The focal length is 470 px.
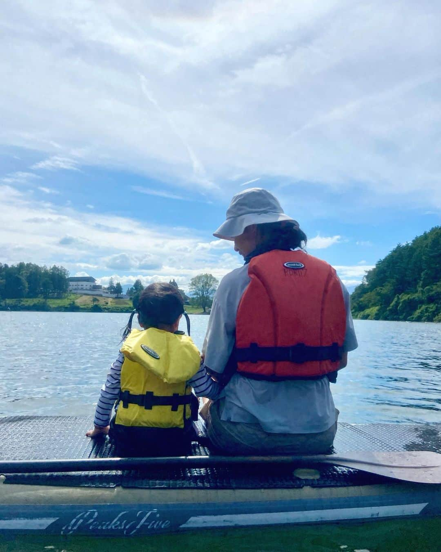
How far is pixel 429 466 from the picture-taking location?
9.83ft

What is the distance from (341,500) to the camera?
2801 mm

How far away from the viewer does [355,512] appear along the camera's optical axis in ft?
9.16

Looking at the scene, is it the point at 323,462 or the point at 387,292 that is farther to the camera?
the point at 387,292

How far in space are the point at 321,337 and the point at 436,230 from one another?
79569 millimetres

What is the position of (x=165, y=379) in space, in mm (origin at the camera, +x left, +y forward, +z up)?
(317, 2713, -596)

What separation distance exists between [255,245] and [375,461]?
158 cm

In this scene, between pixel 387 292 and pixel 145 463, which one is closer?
pixel 145 463

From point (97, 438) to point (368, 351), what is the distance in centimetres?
1618

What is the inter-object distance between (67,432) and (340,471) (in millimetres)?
2057

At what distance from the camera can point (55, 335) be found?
26156 mm

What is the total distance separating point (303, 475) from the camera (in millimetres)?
2891

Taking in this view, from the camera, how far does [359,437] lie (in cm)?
387

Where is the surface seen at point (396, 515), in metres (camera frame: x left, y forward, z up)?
(-1.06, 2.83, -1.45)

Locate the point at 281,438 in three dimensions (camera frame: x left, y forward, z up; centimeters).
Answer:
(-37, 286, -99)

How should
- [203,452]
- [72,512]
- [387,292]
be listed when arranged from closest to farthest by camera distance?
1. [72,512]
2. [203,452]
3. [387,292]

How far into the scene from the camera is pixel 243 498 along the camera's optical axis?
2734 millimetres

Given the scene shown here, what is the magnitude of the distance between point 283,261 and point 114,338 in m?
22.7

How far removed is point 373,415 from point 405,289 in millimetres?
73593

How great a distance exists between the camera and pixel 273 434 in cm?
284

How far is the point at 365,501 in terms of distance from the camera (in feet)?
9.27

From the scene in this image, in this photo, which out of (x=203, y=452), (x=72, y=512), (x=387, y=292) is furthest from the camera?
(x=387, y=292)
